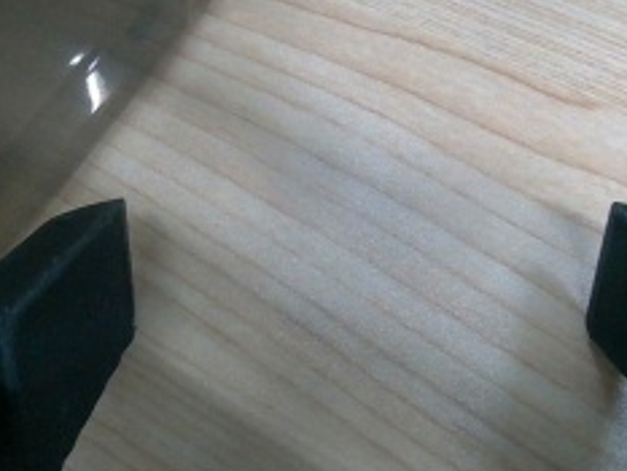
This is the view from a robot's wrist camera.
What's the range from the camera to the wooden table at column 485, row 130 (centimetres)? Around 12.0 cm.
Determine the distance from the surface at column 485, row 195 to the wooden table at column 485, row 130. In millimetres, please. Around 15 mm.
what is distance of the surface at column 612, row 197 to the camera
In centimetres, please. Around 11.3 cm.
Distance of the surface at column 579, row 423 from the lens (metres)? Around 0.096 m.
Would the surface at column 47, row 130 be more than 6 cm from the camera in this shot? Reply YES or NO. YES.
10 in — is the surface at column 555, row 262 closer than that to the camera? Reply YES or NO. YES.
